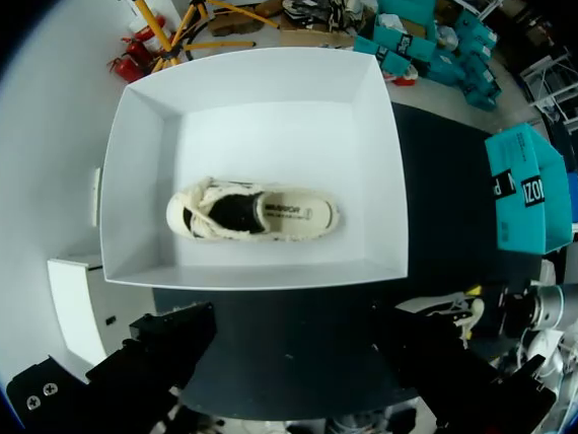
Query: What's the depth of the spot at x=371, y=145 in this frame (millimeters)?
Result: Approximately 286 mm.
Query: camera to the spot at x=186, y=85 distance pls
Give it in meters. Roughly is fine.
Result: Approximately 0.27 m.
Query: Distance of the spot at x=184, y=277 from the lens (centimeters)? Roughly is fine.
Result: Approximately 25 cm.
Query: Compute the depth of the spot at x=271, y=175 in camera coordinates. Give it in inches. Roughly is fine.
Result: Approximately 14 in.
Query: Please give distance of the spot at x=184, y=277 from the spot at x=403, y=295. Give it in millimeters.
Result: Approximately 366 mm.
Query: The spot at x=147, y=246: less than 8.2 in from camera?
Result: No.
